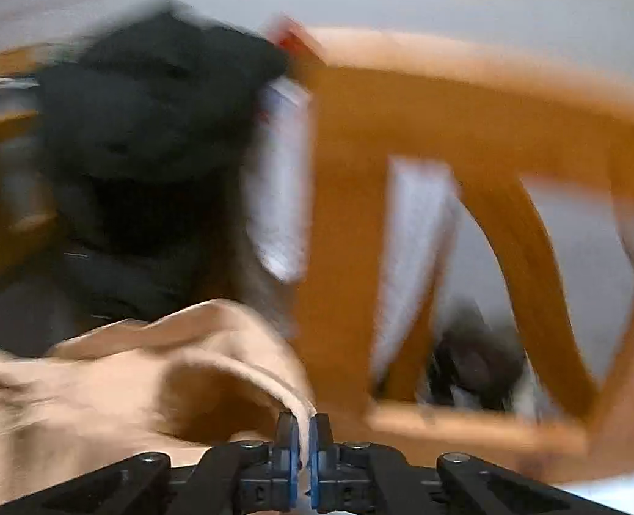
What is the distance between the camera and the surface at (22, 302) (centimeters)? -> about 64.2 cm
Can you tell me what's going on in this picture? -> A black gripper is pinching the edge of a beige cloth-like item in front of an orange-brown slatted wooden frame, with dark fabric bunched on the left.
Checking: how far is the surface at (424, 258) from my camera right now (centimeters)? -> about 65.1 cm
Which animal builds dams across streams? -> The beaver.
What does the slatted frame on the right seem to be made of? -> It looks like it's made of wood.
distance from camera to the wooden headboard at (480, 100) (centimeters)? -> about 18.6 cm
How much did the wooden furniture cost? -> I can't tell its price from a photo.
